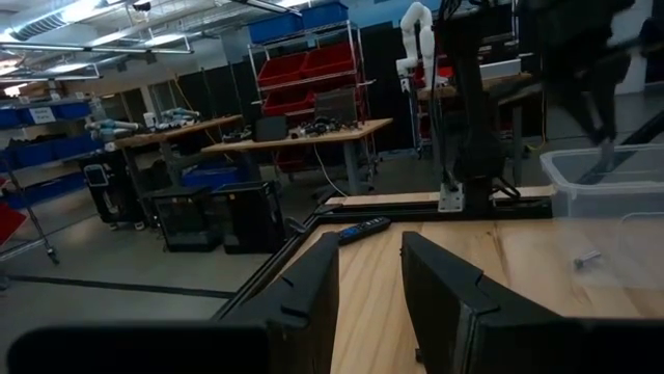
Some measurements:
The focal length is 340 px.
Report the depth value at the point at (199,266).
2.59 metres.

Between the point at (37,230) and the point at (300,48), what's the distance?
3.27 metres.

Need depth of the point at (300,48) from the camera.
3.70 metres.

